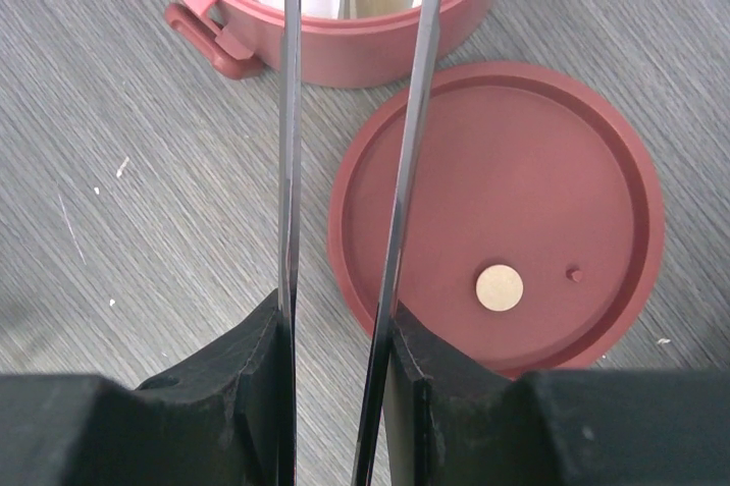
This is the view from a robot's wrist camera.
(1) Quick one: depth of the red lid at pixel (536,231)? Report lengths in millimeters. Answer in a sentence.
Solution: The depth is 201 millimetres.
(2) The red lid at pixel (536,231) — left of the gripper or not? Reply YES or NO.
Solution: NO
